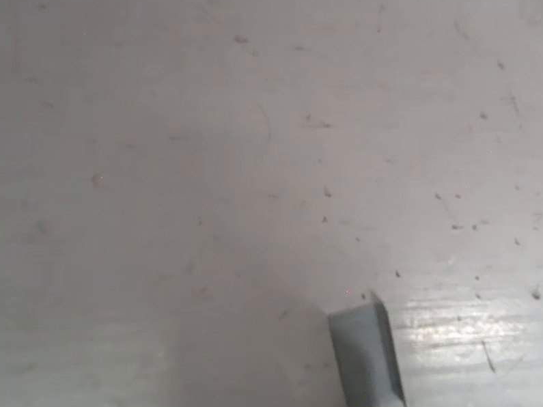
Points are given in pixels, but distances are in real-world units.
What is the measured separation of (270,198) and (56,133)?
0.043m

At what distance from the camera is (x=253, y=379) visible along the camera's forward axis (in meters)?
0.105

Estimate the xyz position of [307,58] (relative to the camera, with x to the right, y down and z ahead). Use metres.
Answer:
(0.008, -0.027, 0.092)

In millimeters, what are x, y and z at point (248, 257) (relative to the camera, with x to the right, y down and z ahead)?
(-4, 10, 100)

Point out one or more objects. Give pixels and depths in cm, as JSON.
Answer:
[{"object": "desk", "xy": [54, 68], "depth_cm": 9.6}]

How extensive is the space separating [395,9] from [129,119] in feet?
0.186

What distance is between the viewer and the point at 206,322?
103 mm

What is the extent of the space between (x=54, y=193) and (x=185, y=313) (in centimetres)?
3.4

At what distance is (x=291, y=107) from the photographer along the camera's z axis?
9.4cm

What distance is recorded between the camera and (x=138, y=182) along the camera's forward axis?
0.324ft

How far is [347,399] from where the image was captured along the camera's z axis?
10.5 cm

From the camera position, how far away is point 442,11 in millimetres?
89

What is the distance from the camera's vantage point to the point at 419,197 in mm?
96

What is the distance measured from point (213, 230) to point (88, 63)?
0.038m

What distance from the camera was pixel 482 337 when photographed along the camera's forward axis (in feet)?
0.331
